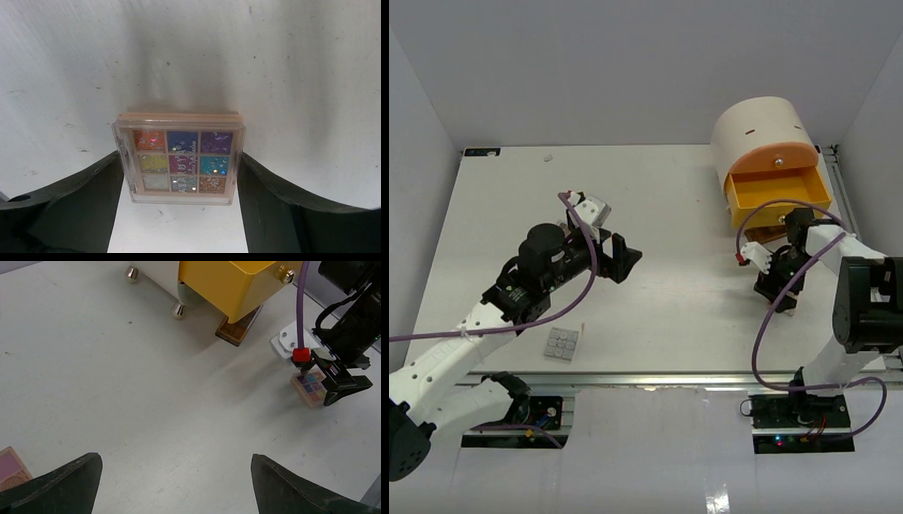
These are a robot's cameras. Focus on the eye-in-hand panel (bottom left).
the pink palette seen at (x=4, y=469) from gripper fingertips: 0.306 metres.
